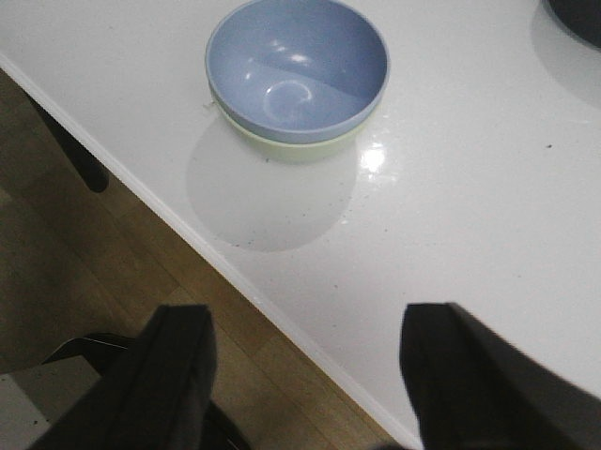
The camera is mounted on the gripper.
The surface at column 108, row 408 or the surface at column 362, row 393: which one is farther away from the camera?
the surface at column 362, row 393
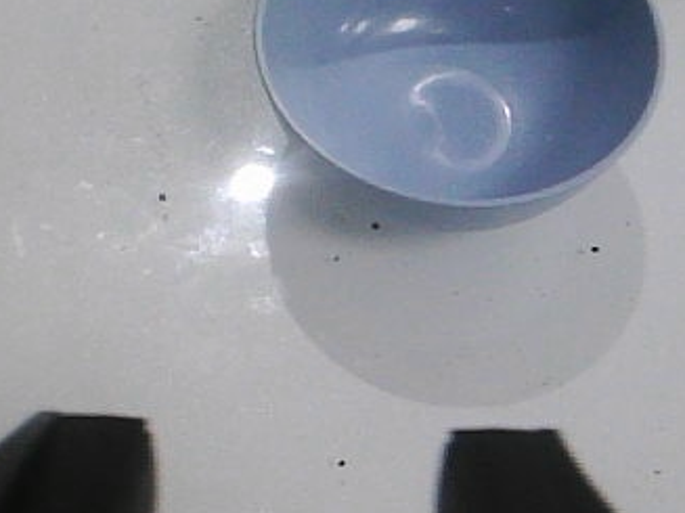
The surface at column 97, row 453 or the surface at column 365, row 442: which one is farther away from the camera?
the surface at column 365, row 442
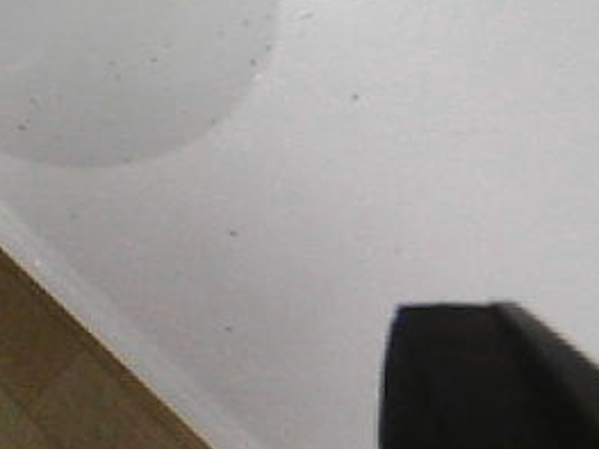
The surface at column 51, row 142 or the surface at column 23, row 381: which one is farther away from the camera?
the surface at column 23, row 381
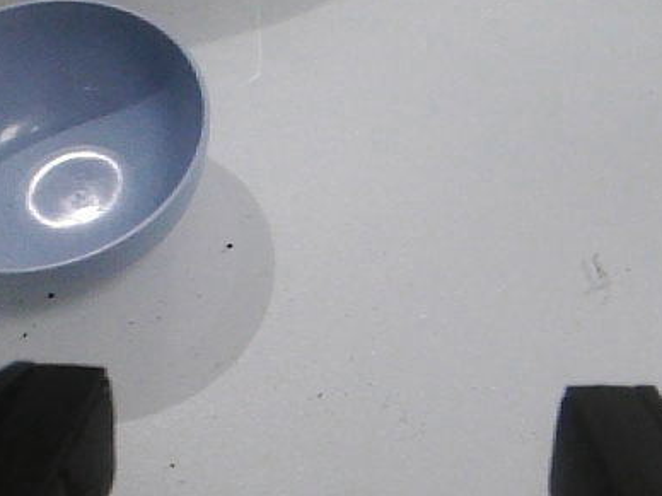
The surface at column 297, row 87 or the surface at column 36, row 316: which one is farther away from the camera?
the surface at column 297, row 87
